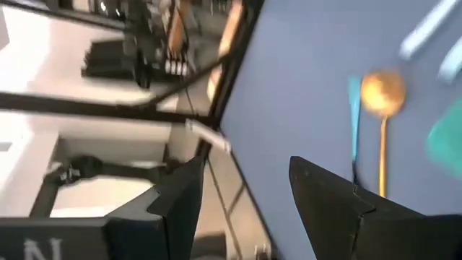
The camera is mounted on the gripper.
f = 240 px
**How close are the fingertips to the light-blue handle at x=354, y=80, distance-wise?**
0.273 metres

**Describe the move, relative to the hand, that would put the fingertips at the gold spoon at x=382, y=85.**
Right 0.160 metres, up 0.009 metres, forward 0.163 metres

